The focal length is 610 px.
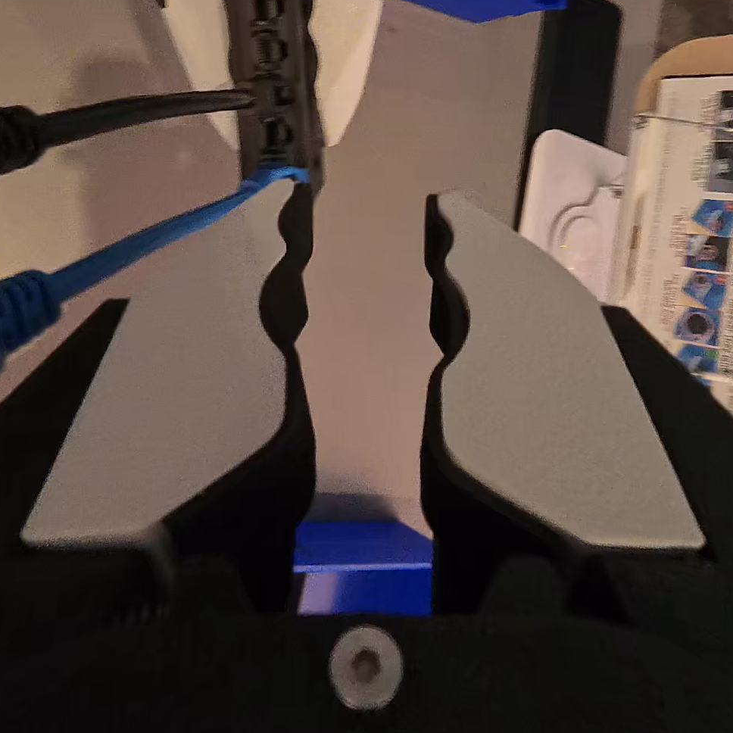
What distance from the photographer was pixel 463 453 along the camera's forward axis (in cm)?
7.4

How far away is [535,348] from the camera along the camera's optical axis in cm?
8.6

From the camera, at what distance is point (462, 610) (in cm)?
45.6

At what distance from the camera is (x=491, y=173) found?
1.908ft

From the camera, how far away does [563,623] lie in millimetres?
57

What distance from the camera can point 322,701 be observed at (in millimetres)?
53

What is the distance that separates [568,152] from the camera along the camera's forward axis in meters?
0.620

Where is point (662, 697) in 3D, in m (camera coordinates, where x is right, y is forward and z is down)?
(0.023, 0.053, 0.024)

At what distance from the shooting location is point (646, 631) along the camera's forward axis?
0.199 ft

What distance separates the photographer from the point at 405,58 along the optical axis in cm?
50.8
